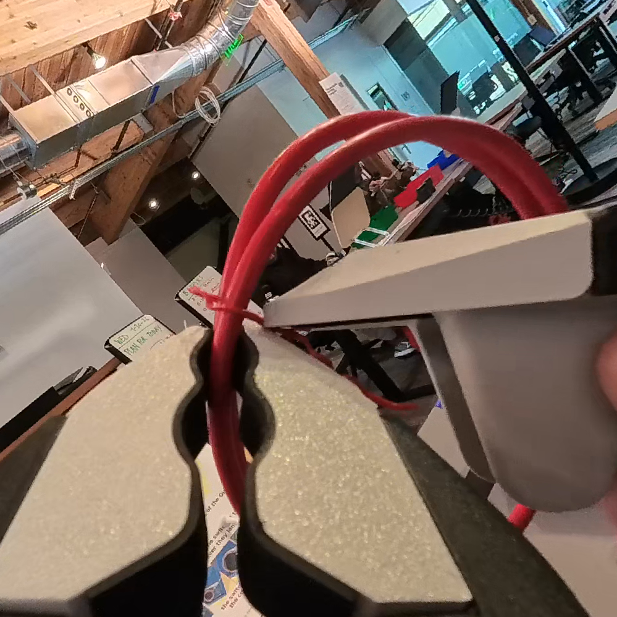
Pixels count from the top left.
### How far is the surface at column 323, row 262 from the surface at column 254, row 281? Tell me briefly.
Roughly 3.41 meters.

### Is the gap between the camera and the surface at column 299, row 544 smaller than 0.1 meters?
yep

### Give me the range from the camera to the surface at column 254, row 281. Answer in a sentence.
The camera is 0.12 meters from the surface at column 254, row 281.

### what is the distance from camera to the surface at column 323, row 262 minus the distance to the surface at column 143, row 348
Tell me briefly.
Something like 1.93 meters.

